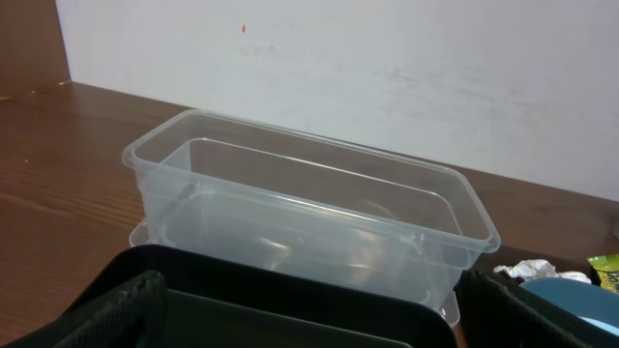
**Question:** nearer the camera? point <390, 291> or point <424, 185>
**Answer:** point <390, 291>

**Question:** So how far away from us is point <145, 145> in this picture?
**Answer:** 27.8 centimeters

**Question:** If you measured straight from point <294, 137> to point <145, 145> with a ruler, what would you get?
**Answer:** 15.1 centimeters

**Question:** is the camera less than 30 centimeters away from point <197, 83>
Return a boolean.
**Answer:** false

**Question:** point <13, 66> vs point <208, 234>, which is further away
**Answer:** point <13, 66>

